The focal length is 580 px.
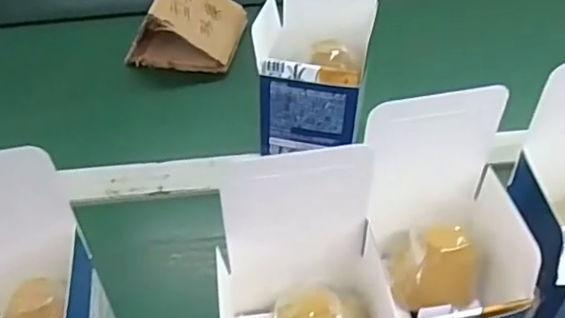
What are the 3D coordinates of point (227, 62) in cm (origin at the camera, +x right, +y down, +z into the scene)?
(-5.9, -10.3, 62.1)

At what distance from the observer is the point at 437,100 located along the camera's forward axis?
1.050 ft

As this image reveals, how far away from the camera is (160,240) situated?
51.7cm

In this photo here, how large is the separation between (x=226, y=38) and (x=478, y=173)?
355 millimetres

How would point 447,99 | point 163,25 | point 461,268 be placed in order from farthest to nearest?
1. point 163,25
2. point 461,268
3. point 447,99

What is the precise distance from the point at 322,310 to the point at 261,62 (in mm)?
228

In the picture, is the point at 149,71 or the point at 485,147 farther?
the point at 149,71

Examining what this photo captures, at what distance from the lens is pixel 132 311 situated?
1.619ft

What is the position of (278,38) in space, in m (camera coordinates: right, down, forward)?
(-0.004, -0.107, 0.521)

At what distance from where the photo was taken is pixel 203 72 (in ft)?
2.076

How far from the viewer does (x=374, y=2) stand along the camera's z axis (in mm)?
488

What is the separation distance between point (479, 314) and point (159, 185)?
30.0 centimetres

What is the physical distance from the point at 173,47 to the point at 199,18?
4.4 centimetres

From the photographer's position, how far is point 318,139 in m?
0.504

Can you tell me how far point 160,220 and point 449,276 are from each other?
0.266 metres

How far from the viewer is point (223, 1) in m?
0.652

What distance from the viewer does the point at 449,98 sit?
32.2cm

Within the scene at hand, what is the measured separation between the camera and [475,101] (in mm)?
324

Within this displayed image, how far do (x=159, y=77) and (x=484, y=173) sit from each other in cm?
41.6

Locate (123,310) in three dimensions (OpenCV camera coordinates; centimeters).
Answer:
(-13.7, 13.0, 49.1)

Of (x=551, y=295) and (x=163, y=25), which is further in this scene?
(x=163, y=25)

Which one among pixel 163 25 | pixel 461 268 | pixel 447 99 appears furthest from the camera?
pixel 163 25

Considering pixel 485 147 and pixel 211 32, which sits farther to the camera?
pixel 211 32
